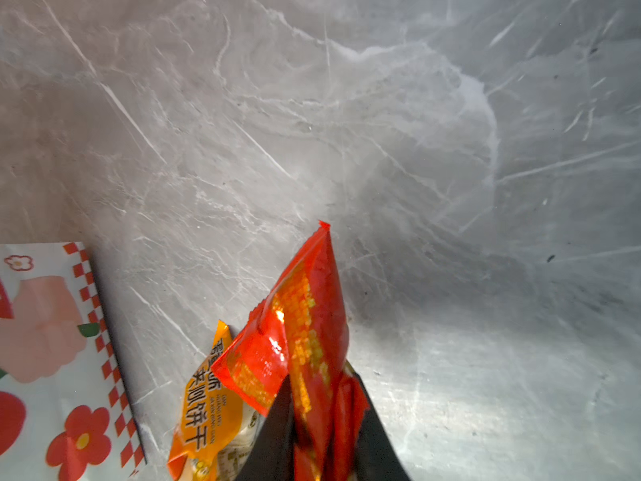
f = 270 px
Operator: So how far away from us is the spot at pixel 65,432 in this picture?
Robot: 19.9 centimeters
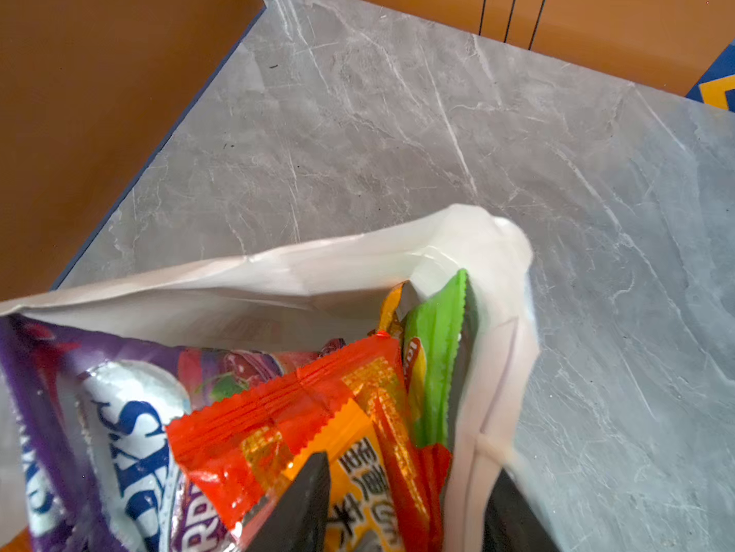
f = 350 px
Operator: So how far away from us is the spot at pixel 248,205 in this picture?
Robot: 43.0 centimeters
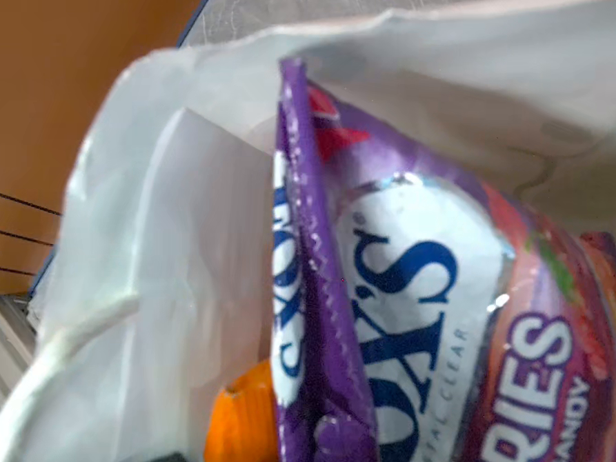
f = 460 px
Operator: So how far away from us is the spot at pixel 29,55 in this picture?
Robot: 39.7 centimeters
